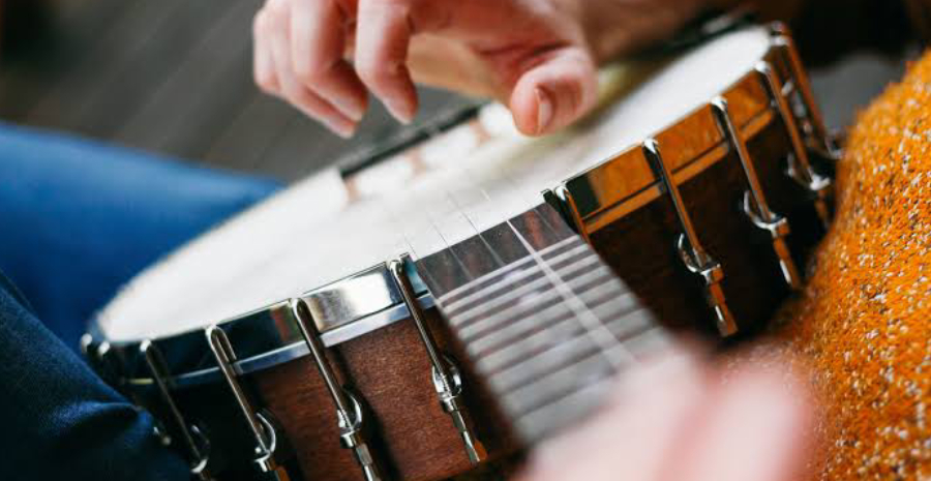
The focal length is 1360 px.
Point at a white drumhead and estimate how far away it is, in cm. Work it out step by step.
Pixel: (409, 204)
Opposite edges: (103, 328), (766, 49)
Apparent size = √((766 - 103)² + (328 - 49)²) = 719 px
True size ≈ 28.0 cm
Depth = focal length × true size / apparent size = 1360 × 28.0 / 719 = 53.0 cm
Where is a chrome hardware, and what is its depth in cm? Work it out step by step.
Pixel: (440, 365)
Opposite edges: (394, 260), (479, 460)
Apparent size = √((479 - 394)² + (460 - 260)²) = 217 px
True size ≈ 6.9 cm
Depth = focal length × true size / apparent size = 1360 × 6.9 / 217 = 43.2 cm
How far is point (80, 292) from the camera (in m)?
0.651
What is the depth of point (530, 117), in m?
0.480
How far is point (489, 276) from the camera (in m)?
0.401
